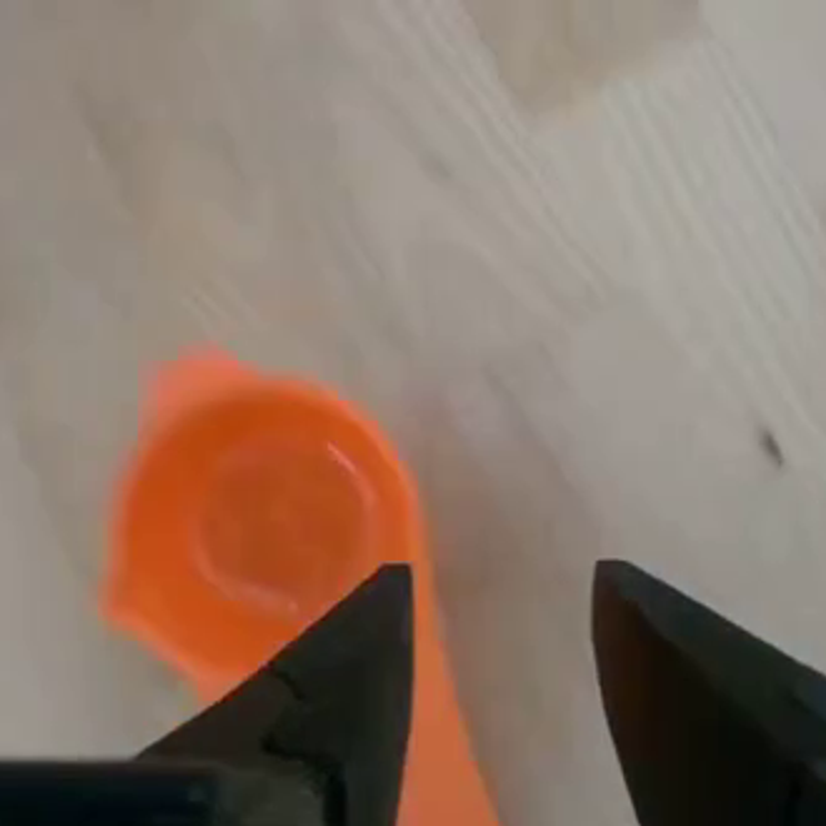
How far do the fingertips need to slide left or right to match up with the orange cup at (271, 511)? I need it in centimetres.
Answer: About 4 cm to the left.
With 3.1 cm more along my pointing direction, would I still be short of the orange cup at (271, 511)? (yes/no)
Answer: yes
